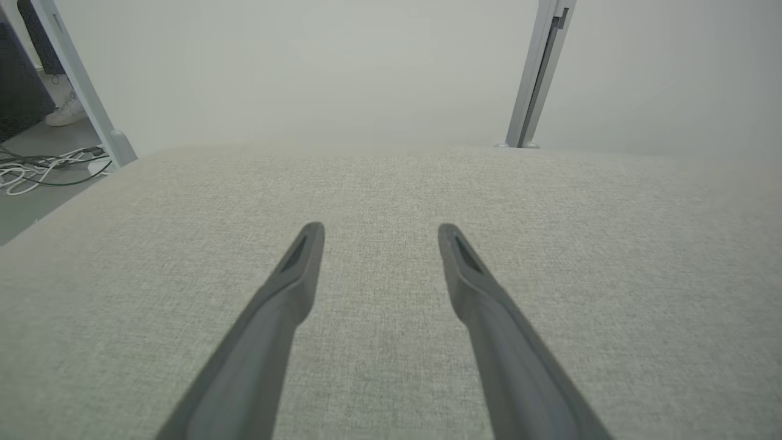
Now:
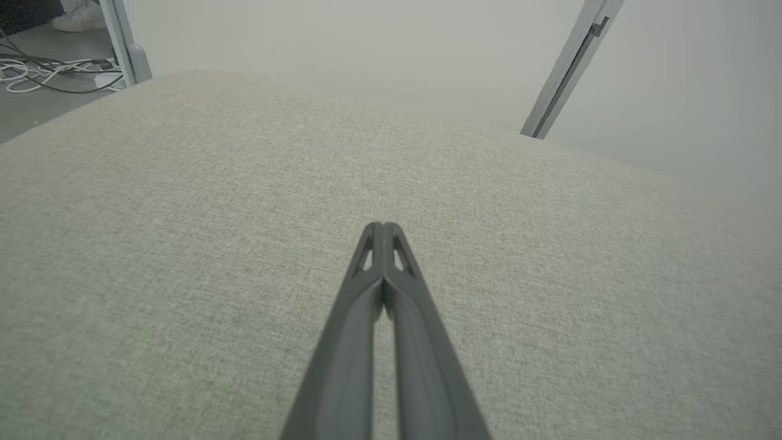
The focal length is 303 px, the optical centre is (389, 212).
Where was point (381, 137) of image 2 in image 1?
[345, 188]
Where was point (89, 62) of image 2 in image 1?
[81, 152]
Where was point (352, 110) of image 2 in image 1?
[316, 163]
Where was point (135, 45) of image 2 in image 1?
[116, 131]
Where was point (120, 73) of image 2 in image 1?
[109, 158]
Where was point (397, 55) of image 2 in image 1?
[365, 90]
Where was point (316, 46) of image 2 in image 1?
[285, 98]
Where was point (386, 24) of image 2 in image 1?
[347, 63]
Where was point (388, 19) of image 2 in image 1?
[348, 58]
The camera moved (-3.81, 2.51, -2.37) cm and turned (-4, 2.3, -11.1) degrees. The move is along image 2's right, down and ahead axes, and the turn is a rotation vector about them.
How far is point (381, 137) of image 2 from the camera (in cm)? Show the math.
Match in image 1: (345, 188)
Lens distortion: small
Corrected for the turn = (345, 188) rotated by (4, -2.3, 11.1) degrees = (340, 157)
Shift in x = 340 - 381 = -41 px
Pixels from centre = 340 - 389 = -49 px
Depth = (focal length × move right - pixels from centre × move ahead) / shift = (303 × (-3.81) - (-49) × (-2.37)) / (-41) = (-1154.43 - 116.13) / (-41) = -1270.56 / (-41) = 31.0 cm
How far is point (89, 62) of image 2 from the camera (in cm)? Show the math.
Match in image 1: (81, 152)
Lens distortion: too large to triangulate
Estimated depth ≈ 110.6 cm
